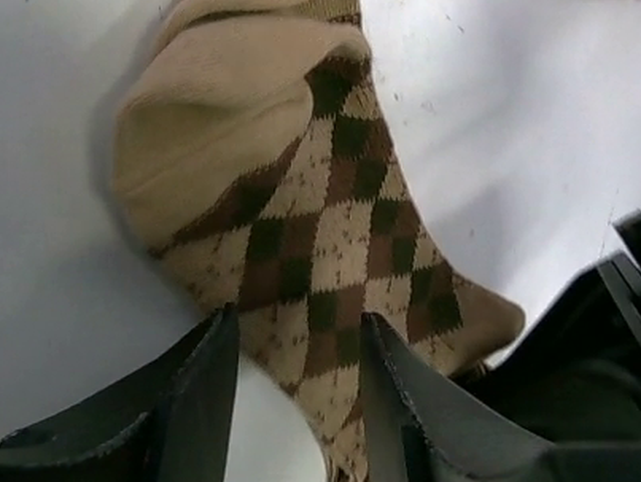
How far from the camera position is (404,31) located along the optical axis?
20.2 centimetres

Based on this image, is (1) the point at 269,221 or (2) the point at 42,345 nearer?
(2) the point at 42,345

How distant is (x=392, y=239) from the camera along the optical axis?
0.19m

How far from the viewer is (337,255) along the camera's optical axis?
0.18 m

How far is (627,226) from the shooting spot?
0.20 m

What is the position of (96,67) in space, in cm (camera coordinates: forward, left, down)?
(12.7, 4.6, -3.5)

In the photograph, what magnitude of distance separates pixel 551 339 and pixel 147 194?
14.4cm

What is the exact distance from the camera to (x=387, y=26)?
195 millimetres

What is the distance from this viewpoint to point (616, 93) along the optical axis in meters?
0.37

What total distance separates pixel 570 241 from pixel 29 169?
0.982 ft

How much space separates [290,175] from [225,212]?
23 mm

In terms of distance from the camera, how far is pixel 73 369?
132mm

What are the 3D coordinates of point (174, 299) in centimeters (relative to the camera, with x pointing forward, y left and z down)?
(14.9, 3.5, 1.4)

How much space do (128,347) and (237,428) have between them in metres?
0.05

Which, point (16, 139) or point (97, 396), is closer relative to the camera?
point (97, 396)

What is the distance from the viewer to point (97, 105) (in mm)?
128

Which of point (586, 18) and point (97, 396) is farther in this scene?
point (586, 18)

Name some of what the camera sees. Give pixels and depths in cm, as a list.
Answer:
- sock (295,215): 16.6 cm
